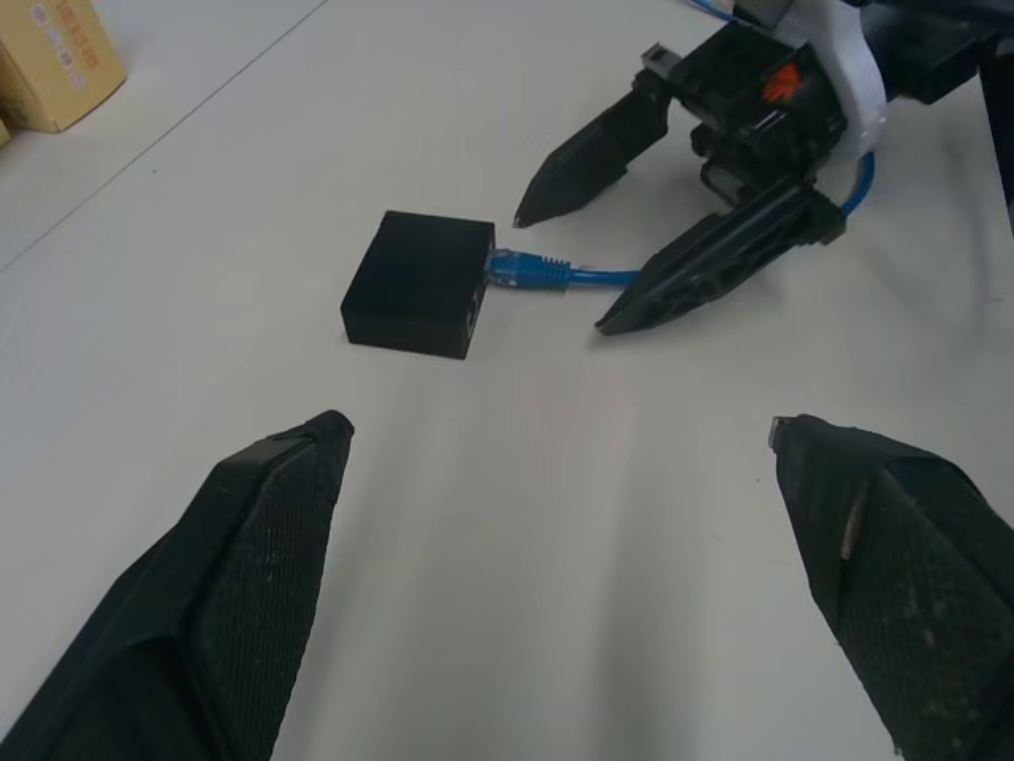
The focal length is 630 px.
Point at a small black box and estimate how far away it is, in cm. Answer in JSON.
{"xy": [414, 300], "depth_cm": 21.6}
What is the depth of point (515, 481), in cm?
19.3
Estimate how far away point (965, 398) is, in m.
0.212
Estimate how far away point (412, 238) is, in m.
0.232
